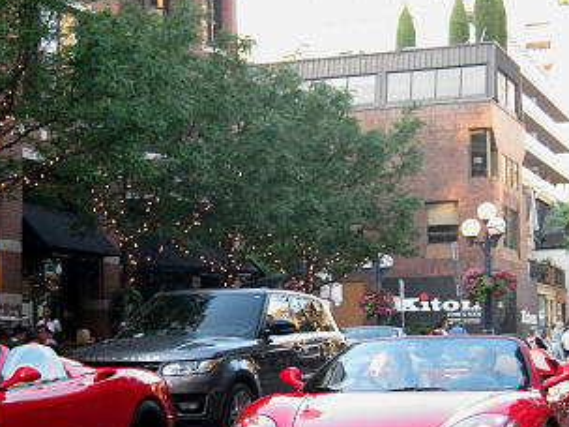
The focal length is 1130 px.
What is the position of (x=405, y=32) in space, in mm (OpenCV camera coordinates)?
(8508, -12698, 81407)

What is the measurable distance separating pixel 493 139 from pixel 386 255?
26.3m

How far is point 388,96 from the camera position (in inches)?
2600

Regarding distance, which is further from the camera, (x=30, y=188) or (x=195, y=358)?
(x=30, y=188)

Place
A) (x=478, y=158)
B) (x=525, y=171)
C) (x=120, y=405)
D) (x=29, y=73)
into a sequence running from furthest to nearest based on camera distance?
(x=525, y=171) > (x=478, y=158) > (x=29, y=73) > (x=120, y=405)

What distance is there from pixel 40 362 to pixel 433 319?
53.5 metres

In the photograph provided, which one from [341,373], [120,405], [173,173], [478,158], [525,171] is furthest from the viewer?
[525,171]

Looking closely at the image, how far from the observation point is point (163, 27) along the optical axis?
23306 millimetres

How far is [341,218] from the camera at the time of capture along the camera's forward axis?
110 ft

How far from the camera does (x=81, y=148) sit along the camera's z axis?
64.3 feet

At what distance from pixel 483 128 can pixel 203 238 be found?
39381 millimetres

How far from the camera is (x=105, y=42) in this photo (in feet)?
59.2

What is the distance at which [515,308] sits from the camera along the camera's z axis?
64.6m

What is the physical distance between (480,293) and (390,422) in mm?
29030

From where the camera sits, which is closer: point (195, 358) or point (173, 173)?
point (195, 358)

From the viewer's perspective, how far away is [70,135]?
19.5 metres

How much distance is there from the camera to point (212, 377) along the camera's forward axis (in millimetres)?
12097

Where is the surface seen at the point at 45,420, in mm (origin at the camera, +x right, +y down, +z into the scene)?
(-2062, 1783, 9591)

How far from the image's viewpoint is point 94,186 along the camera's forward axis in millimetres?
21610

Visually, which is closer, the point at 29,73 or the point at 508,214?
the point at 29,73

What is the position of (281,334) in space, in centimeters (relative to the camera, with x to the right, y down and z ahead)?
(-3, 146, 1356)

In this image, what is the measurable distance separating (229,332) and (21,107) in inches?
283

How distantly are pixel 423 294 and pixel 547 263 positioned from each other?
34823mm
